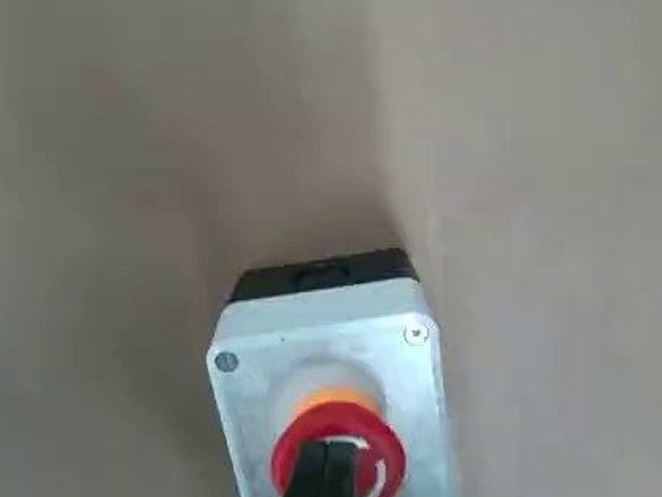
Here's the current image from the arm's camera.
Prompt: Between the spot at pixel 524,375 and the spot at pixel 350,86, which is at greater depth?
Response: spot at pixel 524,375

Prompt: Compute the norm of the vector from the spot at pixel 334,59 to the spot at pixel 167,264. (Unit: mm) No need to be exact.
Response: 101

Prompt: How far away from the viewer does the spot at pixel 521,84 sit in mm? No need to be exact.
Response: 223

Prompt: Please tell me the depth of the spot at pixel 334,59 as seen from the camera. (Unit: mm) No need to be exact.
Response: 222

Prompt: If you stretched a string from the spot at pixel 357,419 straight to the spot at pixel 602,273, how long would it be in mm? No need to be exact.
Response: 134

